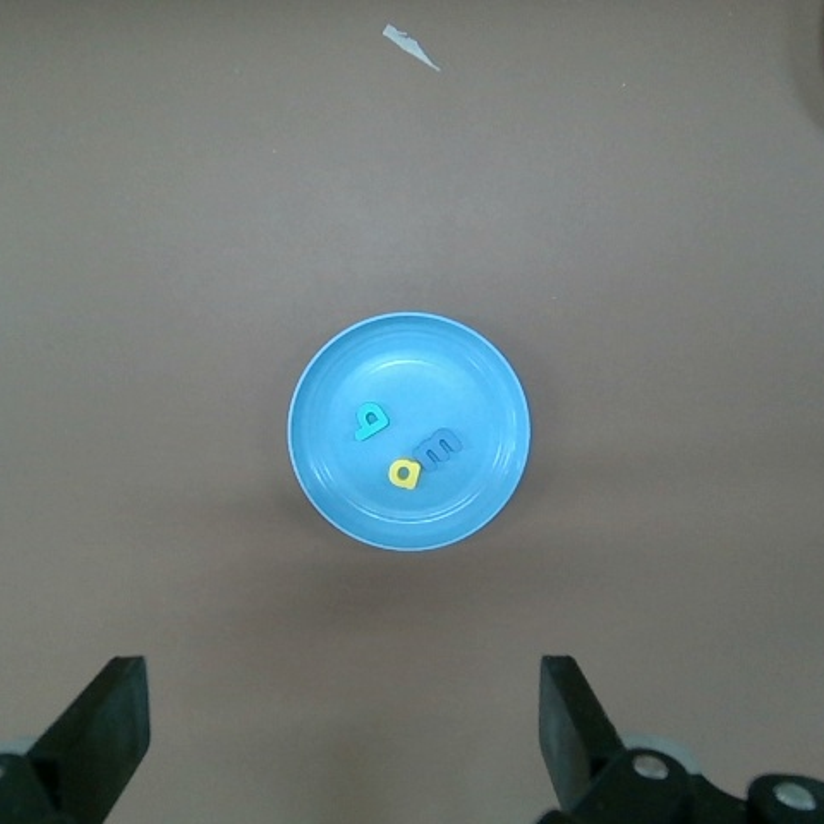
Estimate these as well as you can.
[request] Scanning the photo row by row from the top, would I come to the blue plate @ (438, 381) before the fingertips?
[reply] yes
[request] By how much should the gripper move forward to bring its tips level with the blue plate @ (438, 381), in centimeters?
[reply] 40.0 centimetres
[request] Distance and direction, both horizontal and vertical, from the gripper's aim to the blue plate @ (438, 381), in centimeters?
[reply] right by 5.2 centimetres, up by 5.9 centimetres
